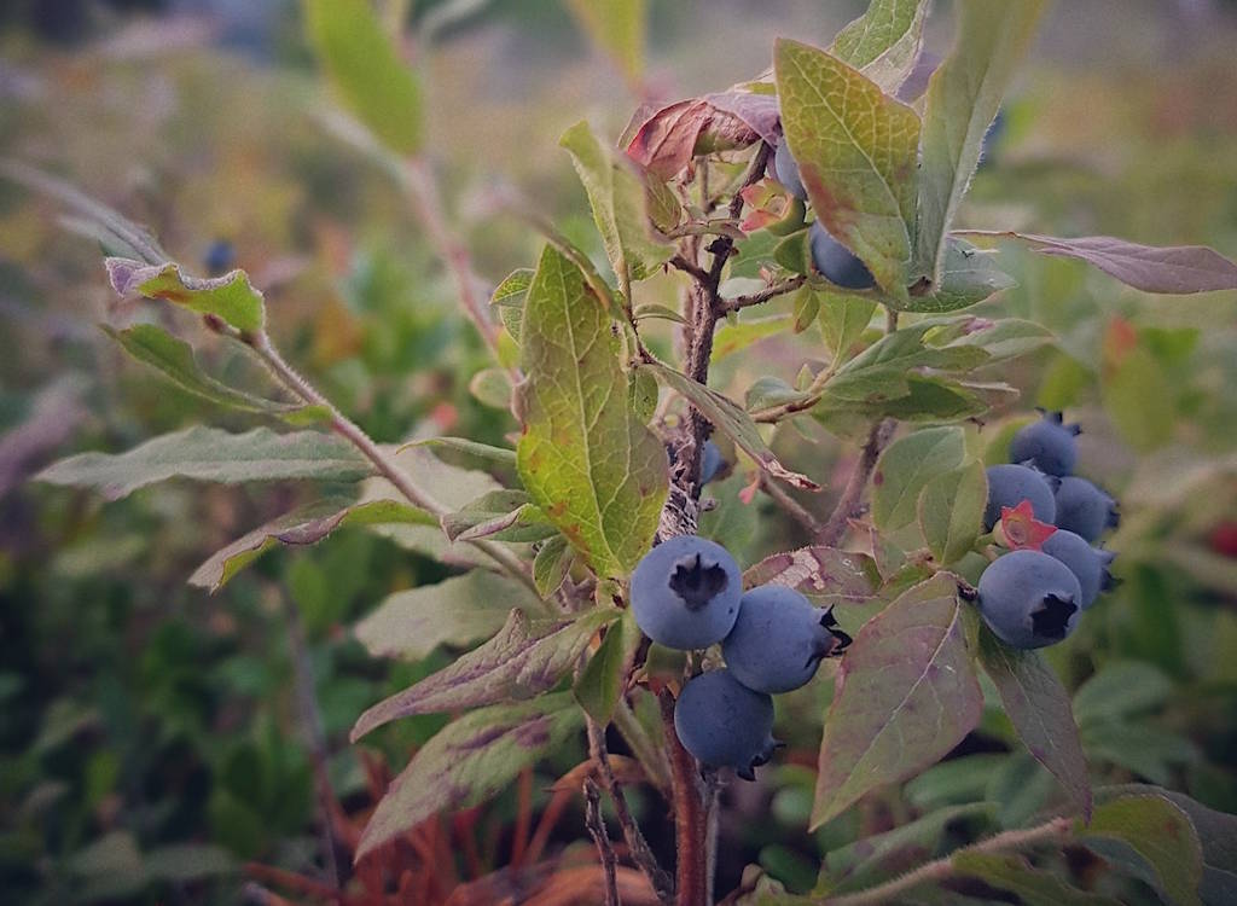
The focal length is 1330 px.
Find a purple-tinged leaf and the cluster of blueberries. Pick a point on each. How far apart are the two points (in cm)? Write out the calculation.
Purple-tinged leaf: pixel (497, 669), depth ≈ 9.6 cm
Cluster of blueberries: pixel (748, 639), depth ≈ 9.4 cm
Gap in the image plane ≈ 1.8 cm
Depth gap = 9.6 - 9.4 = 0.2 cm
Total distance = sqrt(gap in the image plane^2 + depth gap^2) = sqrt(1.8^2 + 0.2^2) = 1.8 cm
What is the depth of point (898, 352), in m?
0.107
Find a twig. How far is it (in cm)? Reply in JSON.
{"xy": [372, 449], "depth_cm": 11.2}
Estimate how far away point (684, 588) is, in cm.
9.1
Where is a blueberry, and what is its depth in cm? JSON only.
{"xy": [779, 639], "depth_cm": 9.3}
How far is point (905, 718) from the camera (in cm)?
8.9
